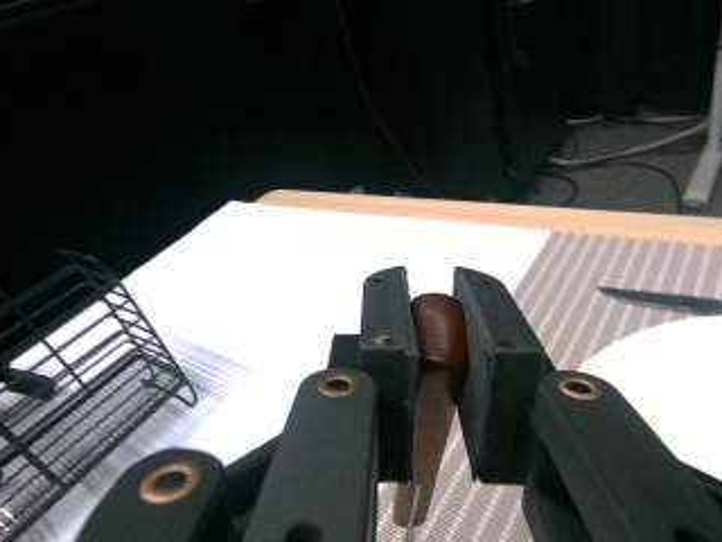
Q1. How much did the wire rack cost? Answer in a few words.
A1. Can't tell from the photo.

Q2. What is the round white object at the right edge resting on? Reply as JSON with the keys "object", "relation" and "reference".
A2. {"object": "round white object", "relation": "on", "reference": "striped placemat"}

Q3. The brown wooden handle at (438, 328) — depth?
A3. ~93 millimeters.

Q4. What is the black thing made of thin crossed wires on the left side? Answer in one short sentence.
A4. It is a black wire rack.

